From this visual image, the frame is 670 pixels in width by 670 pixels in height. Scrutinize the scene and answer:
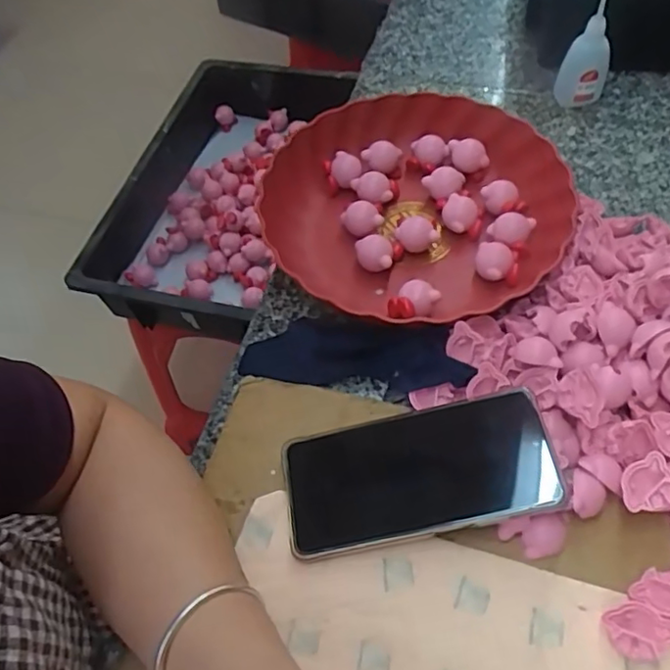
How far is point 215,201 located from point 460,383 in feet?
1.687

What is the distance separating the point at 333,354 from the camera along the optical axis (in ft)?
1.452

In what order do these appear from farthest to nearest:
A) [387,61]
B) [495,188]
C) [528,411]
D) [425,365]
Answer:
[387,61] → [495,188] → [425,365] → [528,411]

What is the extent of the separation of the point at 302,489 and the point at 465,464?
10.3cm

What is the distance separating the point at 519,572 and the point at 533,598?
1.5cm

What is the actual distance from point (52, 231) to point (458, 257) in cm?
149.4

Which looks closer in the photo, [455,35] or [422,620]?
[422,620]

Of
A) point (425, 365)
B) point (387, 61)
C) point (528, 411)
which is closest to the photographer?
point (528, 411)

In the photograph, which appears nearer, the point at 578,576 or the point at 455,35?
the point at 578,576

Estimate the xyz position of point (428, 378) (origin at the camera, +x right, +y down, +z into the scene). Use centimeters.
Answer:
(6.3, 3.0, 40.9)

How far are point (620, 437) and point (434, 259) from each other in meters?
0.196

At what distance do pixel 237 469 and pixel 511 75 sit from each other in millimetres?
470

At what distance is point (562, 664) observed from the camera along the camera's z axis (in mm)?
329

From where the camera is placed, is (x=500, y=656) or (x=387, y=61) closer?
(x=500, y=656)

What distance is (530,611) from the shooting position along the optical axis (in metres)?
0.345

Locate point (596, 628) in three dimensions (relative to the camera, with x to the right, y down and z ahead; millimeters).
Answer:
(146, 164, 337)

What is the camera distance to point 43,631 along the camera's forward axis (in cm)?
28.6

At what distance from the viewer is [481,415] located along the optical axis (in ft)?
1.238

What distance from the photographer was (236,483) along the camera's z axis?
39.2 cm

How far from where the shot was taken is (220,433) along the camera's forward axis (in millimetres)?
420

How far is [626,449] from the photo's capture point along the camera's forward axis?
1.208 ft

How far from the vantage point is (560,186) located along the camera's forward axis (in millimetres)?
464

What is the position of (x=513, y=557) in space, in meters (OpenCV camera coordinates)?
(0.106, 0.133, 0.359)
